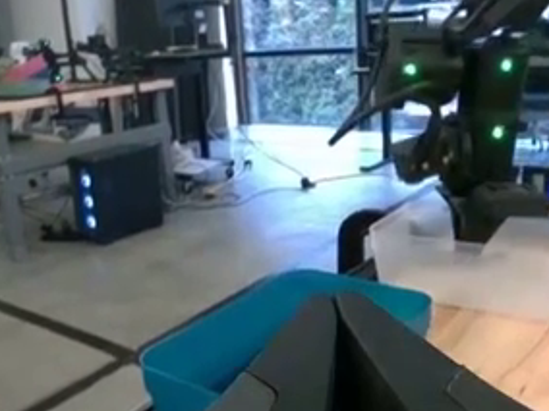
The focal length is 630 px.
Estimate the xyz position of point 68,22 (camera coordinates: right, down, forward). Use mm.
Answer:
(-1392, -1239, 4220)

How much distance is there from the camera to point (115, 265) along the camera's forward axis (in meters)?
2.976

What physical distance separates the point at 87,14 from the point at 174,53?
90.0cm

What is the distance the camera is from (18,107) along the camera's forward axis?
8.902 feet

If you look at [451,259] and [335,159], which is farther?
[335,159]

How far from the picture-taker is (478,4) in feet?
1.780

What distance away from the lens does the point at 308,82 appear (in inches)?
196.69

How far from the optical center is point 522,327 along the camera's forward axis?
53.4cm

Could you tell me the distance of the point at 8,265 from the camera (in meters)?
3.057

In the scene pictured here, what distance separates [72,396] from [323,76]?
11.652 feet

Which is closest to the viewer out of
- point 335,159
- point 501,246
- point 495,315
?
point 495,315

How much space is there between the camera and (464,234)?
1.970 feet

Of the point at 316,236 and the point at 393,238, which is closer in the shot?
the point at 393,238

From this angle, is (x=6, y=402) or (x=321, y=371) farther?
(x=6, y=402)

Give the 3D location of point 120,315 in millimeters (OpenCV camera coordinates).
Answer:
(-603, 433, 2448)

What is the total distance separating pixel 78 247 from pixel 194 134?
1.479 metres

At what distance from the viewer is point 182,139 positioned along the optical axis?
174.72 inches

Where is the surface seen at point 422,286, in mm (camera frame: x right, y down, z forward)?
(140, 77, 596)

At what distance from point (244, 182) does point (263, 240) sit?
1220mm

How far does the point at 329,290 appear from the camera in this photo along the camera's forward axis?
502 mm

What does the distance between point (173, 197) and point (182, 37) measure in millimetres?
1252

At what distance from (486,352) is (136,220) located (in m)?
3.025

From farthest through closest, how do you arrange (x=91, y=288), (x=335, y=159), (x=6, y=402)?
(x=335, y=159) → (x=91, y=288) → (x=6, y=402)
